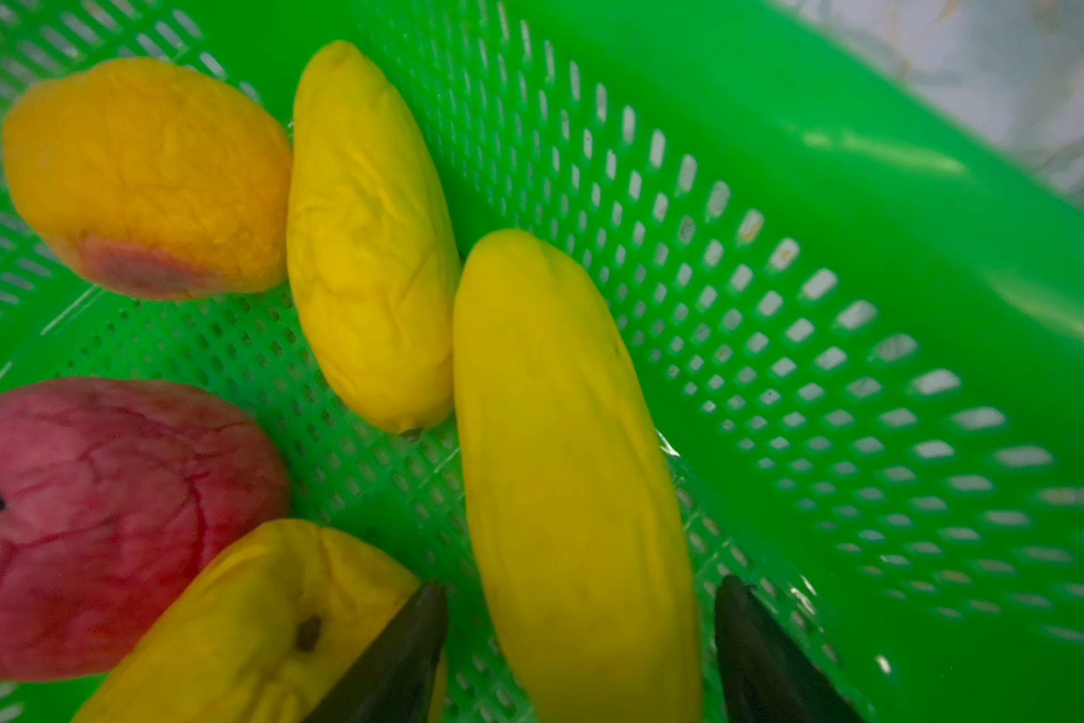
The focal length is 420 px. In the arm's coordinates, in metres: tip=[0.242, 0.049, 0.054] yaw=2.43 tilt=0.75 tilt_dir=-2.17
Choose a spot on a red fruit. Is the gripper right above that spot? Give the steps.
Red fruit: at (88, 517)
Where the gripper would land: (572, 599)
Offset right in the image ≈ -0.106 m
Offset up in the image ≈ 0.018 m
Image right, in the arm's axes = (cos(yaw), sin(yaw)) = (cos(2.43), sin(2.43)) = (-0.757, 0.653)
Image up, in the arm's axes = (-sin(yaw), cos(yaw)) = (-0.653, -0.757)
Move = offset right × image right + offset up × image up = -0.106 × (-0.757, 0.653) + 0.018 × (-0.653, -0.757) = (0.068, -0.083) m
New position = tip + move = (0.242, 0.049) + (0.068, -0.083) = (0.310, -0.034) m
Length of the move = √(0.068² + (-0.083)²) = 0.107 m
Lined up (within 0.02 m)? 0.107 ≥ 0.02, so no
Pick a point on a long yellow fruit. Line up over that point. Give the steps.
Long yellow fruit: at (568, 421)
Where the gripper would land: (572, 599)
Offset right in the image ≈ 0.001 m
Offset up in the image ≈ 0.035 m
Image right, in the arm's axes = (cos(yaw), sin(yaw)) = (cos(2.43), sin(2.43)) = (-0.757, 0.653)
Image up, in the arm's axes = (-sin(yaw), cos(yaw)) = (-0.653, -0.757)
Move = offset right × image right + offset up × image up = 0.001 × (-0.757, 0.653) + 0.035 × (-0.653, -0.757) = (-0.024, -0.026) m
New position = tip + move = (0.242, 0.049) + (-0.024, -0.026) = (0.218, 0.023) m
Length of the move = √((-0.024)² + (-0.026)²) = 0.035 m
Already lined up (within 0.02 m)? 0.035 ≥ 0.02, so no
